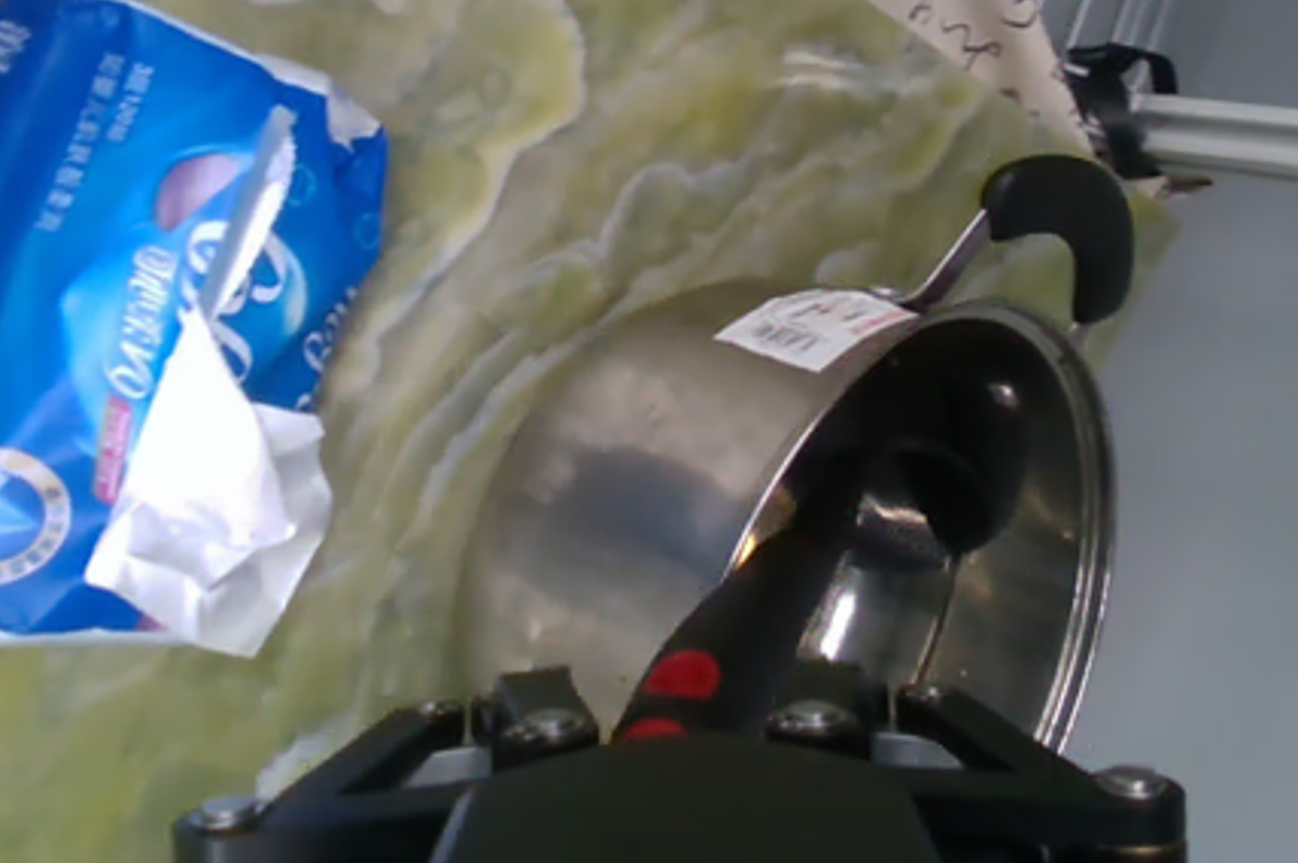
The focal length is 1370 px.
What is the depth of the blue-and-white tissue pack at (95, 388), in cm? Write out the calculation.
Physical span ≈ 14.2 cm
Edge pixels: (42, 639), (173, 21)
Apparent span = √((173 - 42)² + (639 - 21)²) = 632 px
Distance from the camera = focal length × physical span / apparent span = 1370 × 14.2 / 632 = 30.8 cm
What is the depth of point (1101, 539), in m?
0.518
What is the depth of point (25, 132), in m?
0.295
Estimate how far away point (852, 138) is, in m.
0.565
